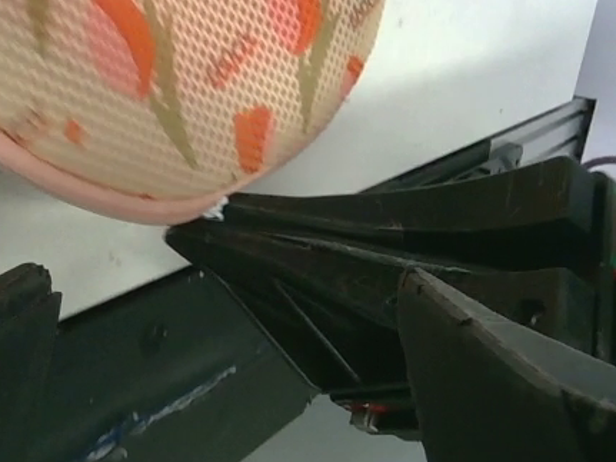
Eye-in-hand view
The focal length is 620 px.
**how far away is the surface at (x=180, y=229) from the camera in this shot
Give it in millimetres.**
The camera is 197 mm from the surface at (x=180, y=229).

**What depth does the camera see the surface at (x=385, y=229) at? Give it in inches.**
I'd say 7.4 in.

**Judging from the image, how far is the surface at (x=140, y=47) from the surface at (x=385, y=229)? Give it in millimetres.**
That's roughly 88 mm.

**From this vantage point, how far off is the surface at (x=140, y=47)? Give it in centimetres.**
Around 15.3 cm.

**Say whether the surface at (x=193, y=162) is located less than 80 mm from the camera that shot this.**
no

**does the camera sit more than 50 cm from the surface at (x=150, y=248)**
no

